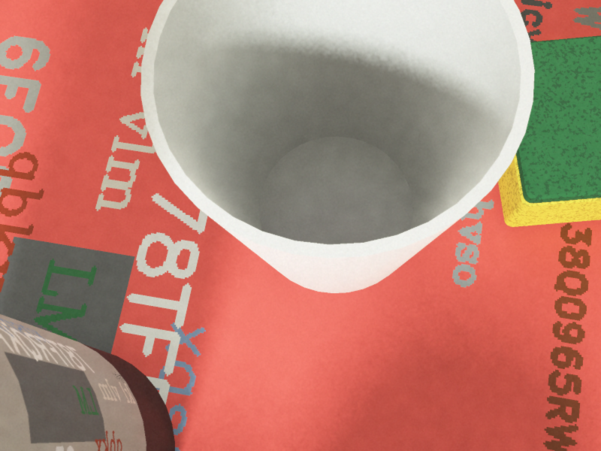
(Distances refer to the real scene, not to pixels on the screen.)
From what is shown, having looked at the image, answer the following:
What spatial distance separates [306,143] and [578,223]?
107 mm

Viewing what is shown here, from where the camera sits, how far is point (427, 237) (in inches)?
6.15

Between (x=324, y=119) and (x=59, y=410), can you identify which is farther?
(x=324, y=119)

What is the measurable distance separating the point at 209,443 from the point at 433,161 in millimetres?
125

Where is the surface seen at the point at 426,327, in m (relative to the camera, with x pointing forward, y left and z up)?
(0.259, -0.046, -0.037)

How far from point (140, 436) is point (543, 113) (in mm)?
166

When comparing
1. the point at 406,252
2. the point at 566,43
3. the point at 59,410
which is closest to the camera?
the point at 59,410

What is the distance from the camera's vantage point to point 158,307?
0.872 feet

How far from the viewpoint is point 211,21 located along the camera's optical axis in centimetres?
19.1

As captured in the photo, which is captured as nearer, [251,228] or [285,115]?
[251,228]

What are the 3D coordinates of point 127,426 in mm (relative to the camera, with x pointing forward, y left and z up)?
(198, 48, -56)

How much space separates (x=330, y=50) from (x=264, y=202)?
2.67 inches

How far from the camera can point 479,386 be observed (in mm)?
252

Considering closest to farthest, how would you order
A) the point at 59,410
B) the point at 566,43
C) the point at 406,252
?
the point at 59,410 → the point at 406,252 → the point at 566,43

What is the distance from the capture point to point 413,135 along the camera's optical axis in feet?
0.81

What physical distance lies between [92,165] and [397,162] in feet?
0.39

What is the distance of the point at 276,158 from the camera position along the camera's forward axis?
0.27 m

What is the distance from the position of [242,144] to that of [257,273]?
0.174ft

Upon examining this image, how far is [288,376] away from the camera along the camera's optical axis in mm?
256

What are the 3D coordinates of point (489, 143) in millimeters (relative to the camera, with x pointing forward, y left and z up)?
(178, -47, 21)

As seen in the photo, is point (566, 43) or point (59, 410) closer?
point (59, 410)

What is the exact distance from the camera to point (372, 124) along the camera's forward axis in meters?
0.26

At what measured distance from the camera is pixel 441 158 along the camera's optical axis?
0.23m
